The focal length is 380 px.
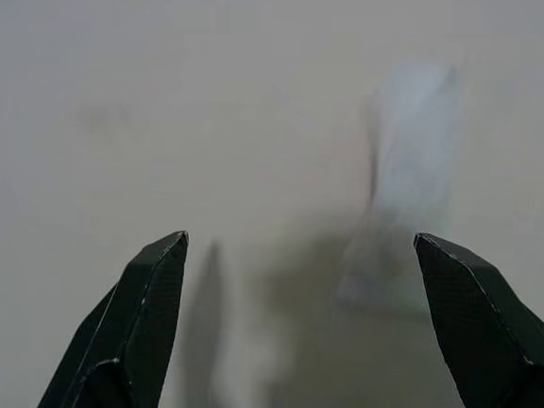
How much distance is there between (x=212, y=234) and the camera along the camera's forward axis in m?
0.132

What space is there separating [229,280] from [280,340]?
0.025m

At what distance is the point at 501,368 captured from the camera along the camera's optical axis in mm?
70

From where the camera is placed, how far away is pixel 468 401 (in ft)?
0.263

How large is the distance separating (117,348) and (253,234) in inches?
2.74

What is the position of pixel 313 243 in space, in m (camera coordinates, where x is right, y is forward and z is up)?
(0.013, 0.126, -0.013)

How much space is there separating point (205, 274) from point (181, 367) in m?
0.030

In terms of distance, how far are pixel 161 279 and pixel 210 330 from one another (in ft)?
0.157

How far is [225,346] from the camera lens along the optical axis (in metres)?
0.123

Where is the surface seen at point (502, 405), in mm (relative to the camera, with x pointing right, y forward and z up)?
(42, 70, -36)

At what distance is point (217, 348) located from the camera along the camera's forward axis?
0.404ft

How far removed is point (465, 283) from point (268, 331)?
0.063m

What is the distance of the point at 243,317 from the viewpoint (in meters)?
0.124

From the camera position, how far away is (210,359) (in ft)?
0.402

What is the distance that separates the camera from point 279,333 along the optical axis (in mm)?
121

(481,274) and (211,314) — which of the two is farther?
(211,314)

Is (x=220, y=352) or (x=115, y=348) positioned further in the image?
(x=220, y=352)

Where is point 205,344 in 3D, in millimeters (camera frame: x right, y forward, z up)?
(-21, 124, -45)

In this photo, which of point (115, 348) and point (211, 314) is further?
point (211, 314)

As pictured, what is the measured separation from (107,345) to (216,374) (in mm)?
64

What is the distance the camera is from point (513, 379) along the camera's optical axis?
67 mm
